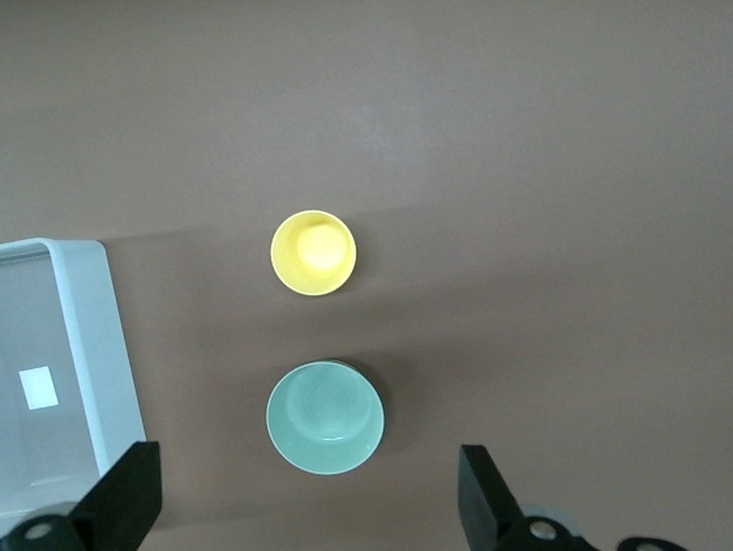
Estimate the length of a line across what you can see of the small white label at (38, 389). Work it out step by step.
Physical size ≈ 4.6 cm
Edge pixels: (33, 369), (44, 407)
Size in pixels = √((44 − 33)² + (407 − 369)²) = 40 px
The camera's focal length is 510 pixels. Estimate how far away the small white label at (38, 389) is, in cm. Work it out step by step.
Depth = focal length × physical size ÷ size in pixels = 510 × 4.6 ÷ 40 = 58.6 cm
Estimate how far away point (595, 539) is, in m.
0.558
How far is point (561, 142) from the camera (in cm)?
51.2
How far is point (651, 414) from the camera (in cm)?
53.9
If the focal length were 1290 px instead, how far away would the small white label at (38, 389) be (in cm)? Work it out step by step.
Depth = focal length × physical size ÷ size in pixels = 1290 × 4.6 ÷ 40 = 148.3 cm
